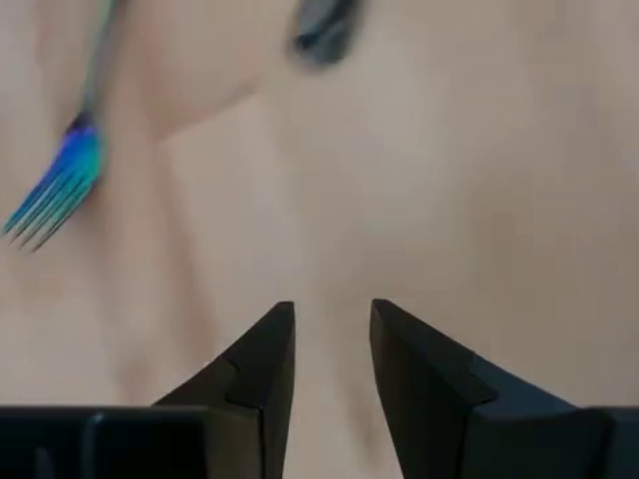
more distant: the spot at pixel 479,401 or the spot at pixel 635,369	spot at pixel 635,369
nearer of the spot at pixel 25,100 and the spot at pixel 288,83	spot at pixel 288,83
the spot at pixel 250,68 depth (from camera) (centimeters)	14.5
